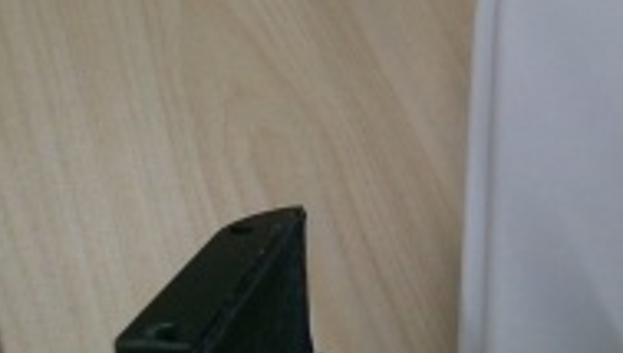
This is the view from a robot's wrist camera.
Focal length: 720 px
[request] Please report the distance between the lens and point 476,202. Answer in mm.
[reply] 153 millimetres
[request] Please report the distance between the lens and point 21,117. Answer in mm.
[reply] 206 millimetres
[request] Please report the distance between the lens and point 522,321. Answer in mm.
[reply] 132 millimetres
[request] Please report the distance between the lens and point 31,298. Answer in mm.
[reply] 185 millimetres
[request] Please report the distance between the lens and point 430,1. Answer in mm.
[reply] 197 millimetres
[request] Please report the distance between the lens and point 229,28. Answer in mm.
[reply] 205 millimetres
